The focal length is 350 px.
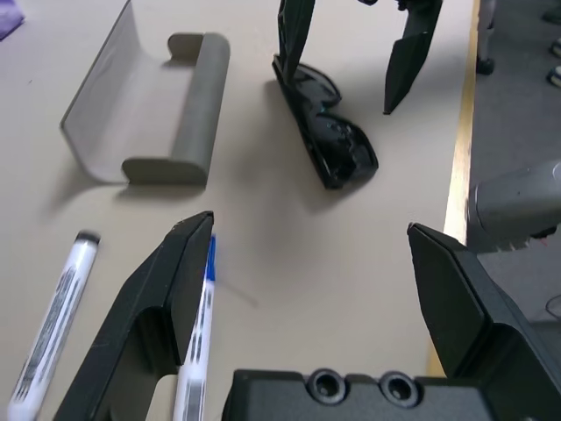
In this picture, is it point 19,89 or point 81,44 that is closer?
point 19,89

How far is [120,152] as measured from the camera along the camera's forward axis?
27.0 cm

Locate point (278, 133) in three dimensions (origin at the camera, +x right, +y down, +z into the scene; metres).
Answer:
(-0.002, -0.065, 0.284)

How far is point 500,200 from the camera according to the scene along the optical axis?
1.621ft

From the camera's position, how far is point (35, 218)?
0.237 metres

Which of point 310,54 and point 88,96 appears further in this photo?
point 310,54

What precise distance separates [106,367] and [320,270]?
16.4cm

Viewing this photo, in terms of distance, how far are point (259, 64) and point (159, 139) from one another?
0.128 metres

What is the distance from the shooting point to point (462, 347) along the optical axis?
85 millimetres

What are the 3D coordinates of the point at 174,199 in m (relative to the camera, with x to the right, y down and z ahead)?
(-0.075, -0.010, 0.247)

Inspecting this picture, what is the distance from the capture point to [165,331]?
0.081 metres

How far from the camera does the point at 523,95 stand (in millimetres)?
1439

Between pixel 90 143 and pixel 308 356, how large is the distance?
20.6 cm

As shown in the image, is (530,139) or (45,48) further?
(530,139)

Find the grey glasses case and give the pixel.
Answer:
[148, 113]

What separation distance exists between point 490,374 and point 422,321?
0.126 m

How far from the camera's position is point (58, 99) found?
0.305 m

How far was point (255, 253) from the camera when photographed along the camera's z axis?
0.734ft
